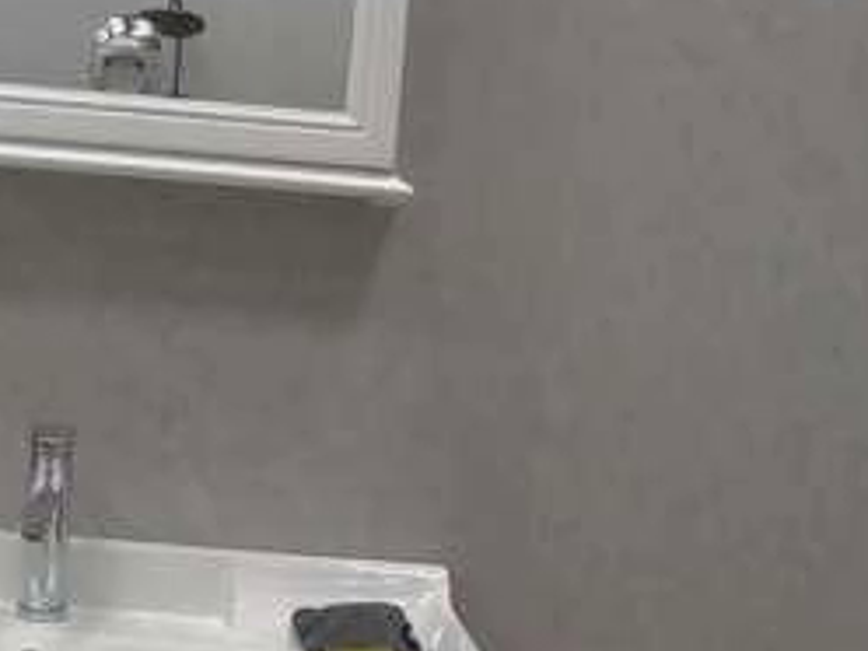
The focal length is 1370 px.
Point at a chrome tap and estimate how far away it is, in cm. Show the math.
Pixel: (40, 603)
Edges: (42, 621), (47, 425)
Size in the image = √((47 - 42)² + (621 - 425)²) = 196 px
True size ≈ 17.7 cm
Depth = focal length × true size / size in the image = 1370 × 17.7 / 196 = 123.7 cm
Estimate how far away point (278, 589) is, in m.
1.271
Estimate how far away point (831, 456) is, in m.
1.244
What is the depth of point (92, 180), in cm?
124.9
